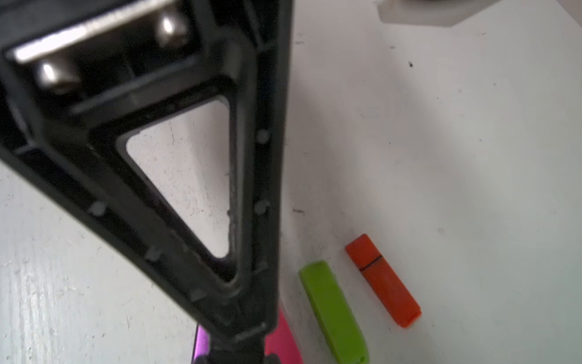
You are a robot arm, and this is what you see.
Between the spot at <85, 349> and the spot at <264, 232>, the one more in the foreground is the spot at <264, 232>.
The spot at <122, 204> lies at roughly 6 centimetres from the camera.
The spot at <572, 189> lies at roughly 30 centimetres from the camera.
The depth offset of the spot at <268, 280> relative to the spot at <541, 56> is -31 centimetres.
